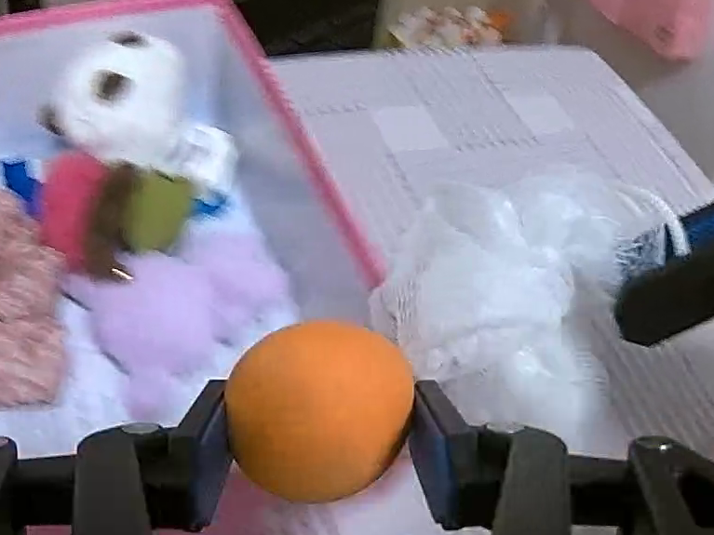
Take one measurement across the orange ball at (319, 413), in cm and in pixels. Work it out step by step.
Actual size ≈ 3.7 cm
Edge pixels: (319, 321), (319, 501)
Apparent size = 501 − 321 = 180 px
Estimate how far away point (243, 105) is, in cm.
39.5
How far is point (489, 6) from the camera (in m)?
1.445
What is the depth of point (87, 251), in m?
0.329
